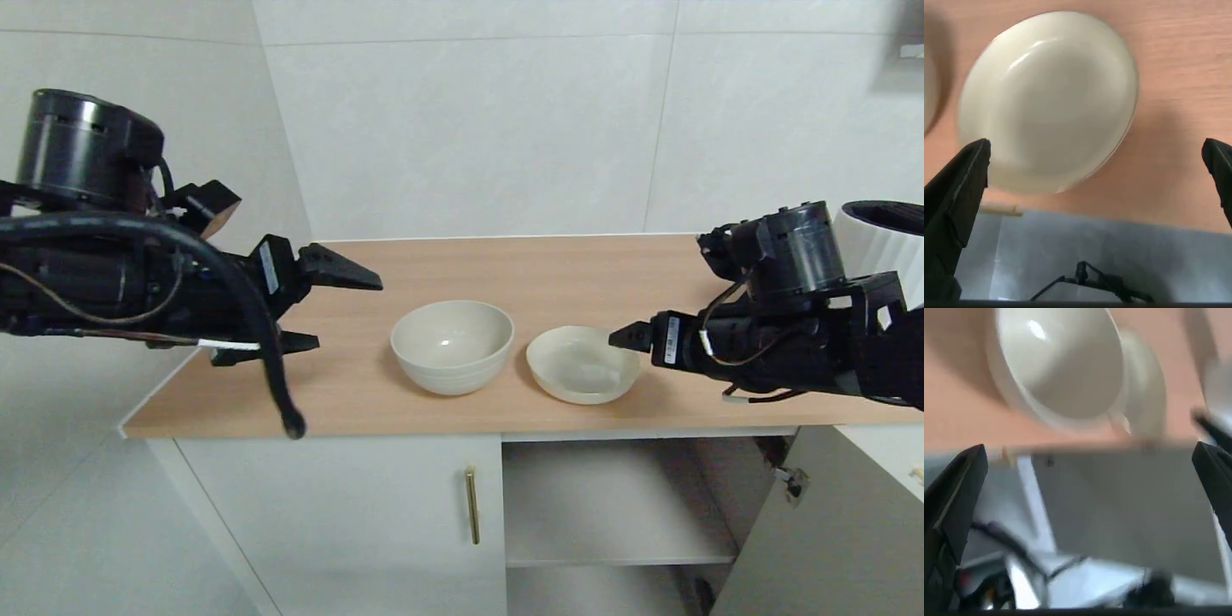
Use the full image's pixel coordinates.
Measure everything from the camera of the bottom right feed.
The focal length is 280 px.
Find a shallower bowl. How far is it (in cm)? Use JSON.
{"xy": [1145, 385], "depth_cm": 42.0}
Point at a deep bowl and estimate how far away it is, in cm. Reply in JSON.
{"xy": [1055, 364], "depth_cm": 29.9}
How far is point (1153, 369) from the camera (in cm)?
42.5
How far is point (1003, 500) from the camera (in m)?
1.056
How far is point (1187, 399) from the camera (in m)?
0.518
